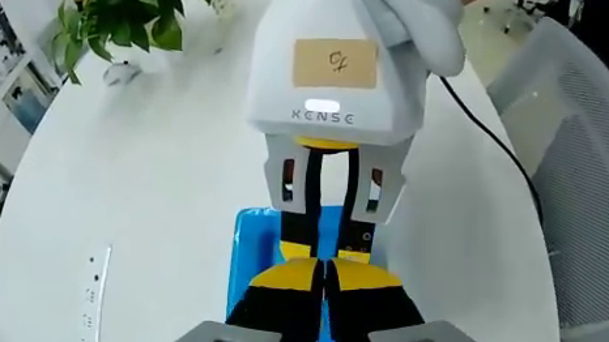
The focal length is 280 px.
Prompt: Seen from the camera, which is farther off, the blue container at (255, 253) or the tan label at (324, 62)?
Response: That's the blue container.

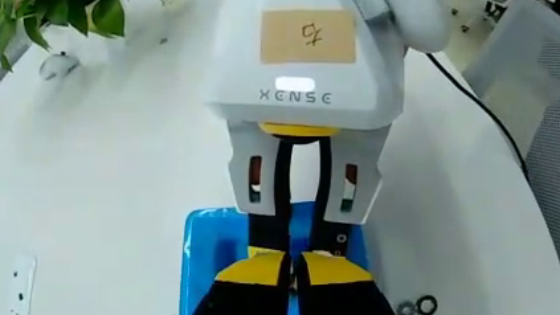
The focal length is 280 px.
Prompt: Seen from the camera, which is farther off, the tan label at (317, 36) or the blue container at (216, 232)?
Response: That's the blue container.

